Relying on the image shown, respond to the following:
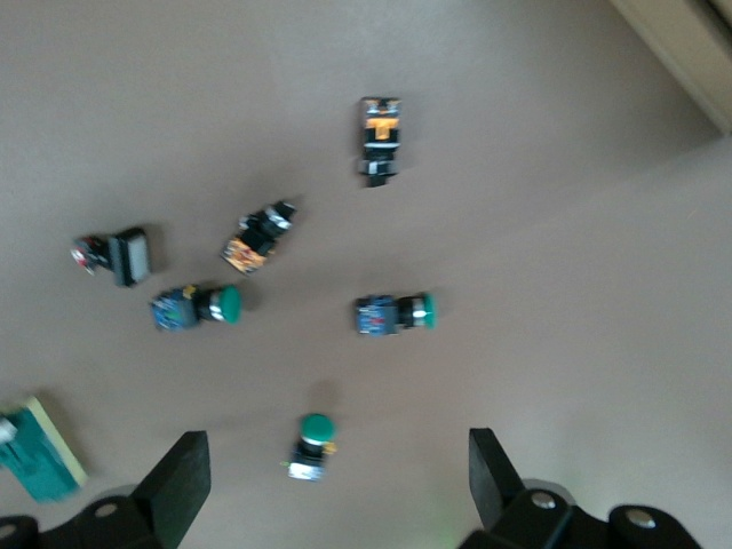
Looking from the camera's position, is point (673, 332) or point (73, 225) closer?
point (73, 225)

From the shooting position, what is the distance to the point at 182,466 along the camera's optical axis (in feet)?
0.419

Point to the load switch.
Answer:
[40,469]

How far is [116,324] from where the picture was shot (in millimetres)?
458

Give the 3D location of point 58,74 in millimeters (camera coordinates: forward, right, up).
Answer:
(368, -260, 169)

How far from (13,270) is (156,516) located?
43.4cm

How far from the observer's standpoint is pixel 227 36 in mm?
367

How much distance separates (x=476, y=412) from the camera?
539 millimetres

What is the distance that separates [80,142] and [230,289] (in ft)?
0.604

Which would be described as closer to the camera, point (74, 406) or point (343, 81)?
point (343, 81)

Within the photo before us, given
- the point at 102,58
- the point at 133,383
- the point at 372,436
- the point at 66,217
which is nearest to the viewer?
the point at 102,58

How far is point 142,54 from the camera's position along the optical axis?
36.7cm

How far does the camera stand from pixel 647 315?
1.657ft

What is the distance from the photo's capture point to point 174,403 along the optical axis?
50.1 centimetres

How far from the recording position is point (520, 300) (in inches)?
19.09

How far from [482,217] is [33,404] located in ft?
1.706

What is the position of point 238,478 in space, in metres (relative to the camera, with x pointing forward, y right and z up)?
(0.550, -0.163, -0.253)

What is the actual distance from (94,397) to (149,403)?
0.059m
